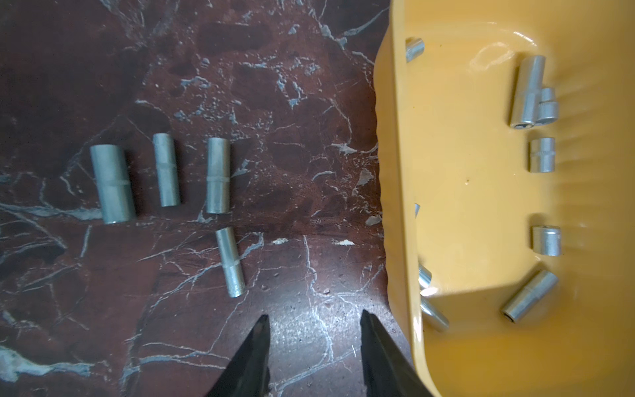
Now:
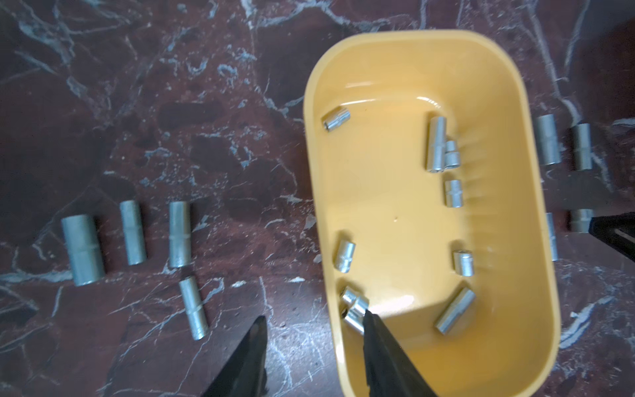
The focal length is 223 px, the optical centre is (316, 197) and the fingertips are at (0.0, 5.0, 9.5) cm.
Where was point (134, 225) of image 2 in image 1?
[168, 162]
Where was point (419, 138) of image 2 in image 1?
[505, 84]
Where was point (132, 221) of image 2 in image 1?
[166, 157]
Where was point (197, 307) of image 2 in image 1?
[234, 262]
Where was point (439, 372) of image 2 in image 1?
[504, 366]
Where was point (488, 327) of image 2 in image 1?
[570, 318]
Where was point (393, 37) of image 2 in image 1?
out of view
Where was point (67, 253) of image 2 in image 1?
[96, 189]
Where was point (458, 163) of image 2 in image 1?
[555, 116]
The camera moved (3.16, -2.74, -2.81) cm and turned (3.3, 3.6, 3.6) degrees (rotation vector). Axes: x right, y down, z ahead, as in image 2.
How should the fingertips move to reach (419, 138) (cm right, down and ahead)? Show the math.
Match in image 1: (505, 84)
Lens distortion: small
With the camera's turn undone = (505, 84) rotated by (-3.3, -3.6, -3.6) degrees = (471, 94)
Parallax in x = 471 - 419 = 52 px
Pixels from centre = 471 - 316 = 155 px
Depth = (focal length · move right - pixels from centre · move ahead) / parallax = (223 · 3.16 - 155 · (-2.81)) / 52 = (704.68 - (-435.55)) / 52 = 1140.23 / 52 = 21.9 cm
Right of the camera ≈ 10.1 cm
Down from the camera ≈ -5.5 cm
Offset = (right, down, depth) - fingertips = (10.1, -5.5, 21.9) - (0.0, 5.0, 9.5) = (10.1, -10.5, 12.4) cm
Between the fingers? no
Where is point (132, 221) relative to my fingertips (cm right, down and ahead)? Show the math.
Match in image 1: (166, 157)
Lens distortion: small, but non-square pixels can throw off triangulation
Depth by eye ≈ 17.3 cm
Right of the camera ≈ -14.4 cm
Down from the camera ≈ 1.7 cm
Offset = (right, down, depth) - fingertips = (-14.4, 1.7, 17.3) - (0.0, 5.0, 9.5) = (-14.4, -3.3, 7.8) cm
Between the fingers? no
